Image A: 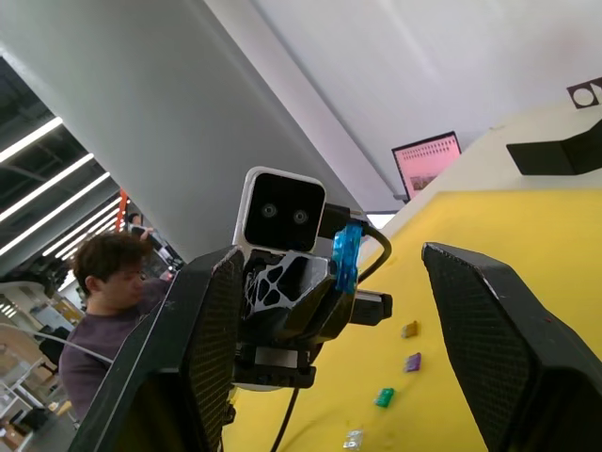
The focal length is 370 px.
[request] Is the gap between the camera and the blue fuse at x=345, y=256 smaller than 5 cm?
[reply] no
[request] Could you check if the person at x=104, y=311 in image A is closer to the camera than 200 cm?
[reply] yes
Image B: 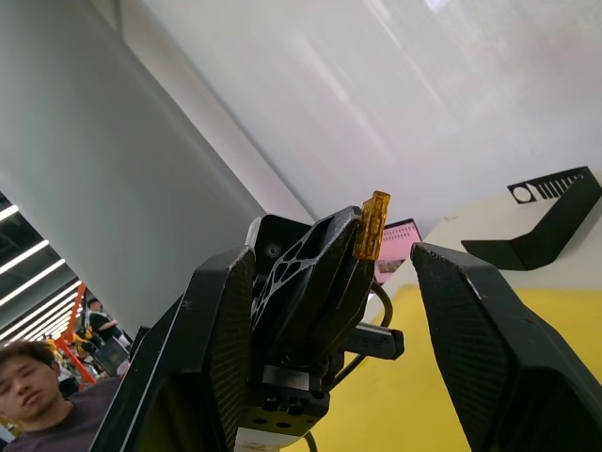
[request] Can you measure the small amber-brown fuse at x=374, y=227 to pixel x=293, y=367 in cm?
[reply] 6.2 cm
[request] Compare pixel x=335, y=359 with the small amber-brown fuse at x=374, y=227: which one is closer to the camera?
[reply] the small amber-brown fuse at x=374, y=227
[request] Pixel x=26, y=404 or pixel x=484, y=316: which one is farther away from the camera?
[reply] pixel x=26, y=404
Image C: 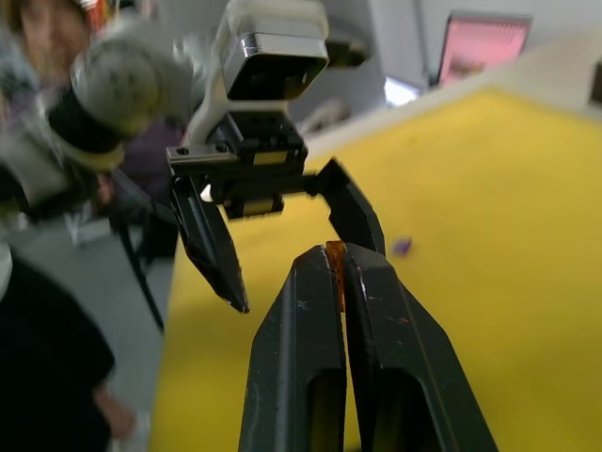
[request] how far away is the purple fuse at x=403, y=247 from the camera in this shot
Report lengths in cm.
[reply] 36.4 cm
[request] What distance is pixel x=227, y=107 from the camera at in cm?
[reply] 19.1 cm
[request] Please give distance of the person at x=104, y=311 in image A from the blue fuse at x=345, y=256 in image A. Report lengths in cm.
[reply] 105.4 cm
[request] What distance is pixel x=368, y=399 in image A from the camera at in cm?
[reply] 36.4 cm
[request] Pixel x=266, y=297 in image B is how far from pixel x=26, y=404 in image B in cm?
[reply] 117.4 cm
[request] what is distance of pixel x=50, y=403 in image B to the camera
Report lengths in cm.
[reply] 97.9 cm
